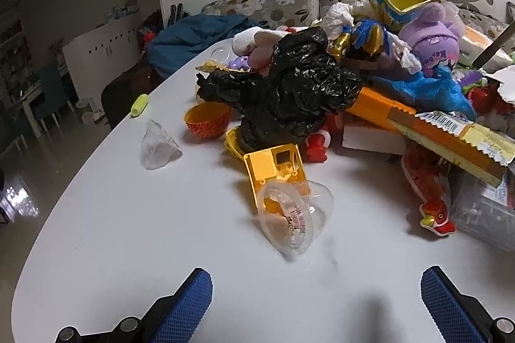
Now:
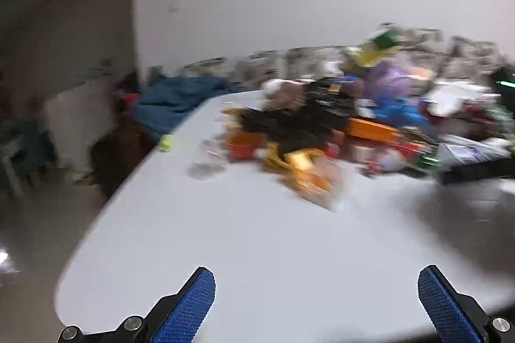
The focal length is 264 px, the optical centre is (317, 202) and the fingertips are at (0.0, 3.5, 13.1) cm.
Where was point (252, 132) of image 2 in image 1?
[217, 102]
